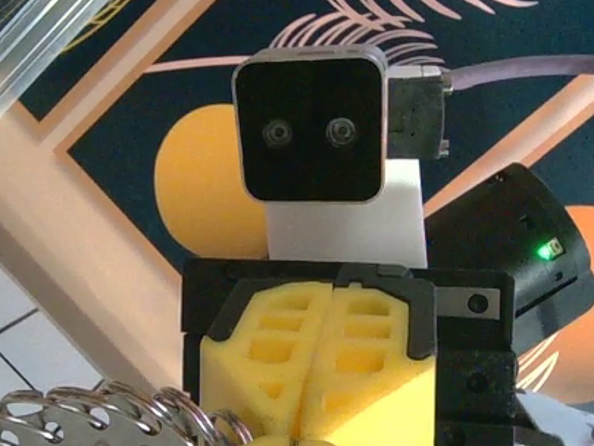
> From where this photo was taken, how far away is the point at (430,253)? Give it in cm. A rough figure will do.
24 centimetres
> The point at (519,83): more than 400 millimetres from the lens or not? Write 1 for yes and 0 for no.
1
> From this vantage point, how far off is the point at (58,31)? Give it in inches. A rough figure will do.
24 inches
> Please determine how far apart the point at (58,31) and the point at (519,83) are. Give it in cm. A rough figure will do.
49 centimetres
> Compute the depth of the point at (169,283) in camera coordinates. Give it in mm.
671 millimetres
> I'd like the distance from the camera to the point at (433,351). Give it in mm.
119 millimetres
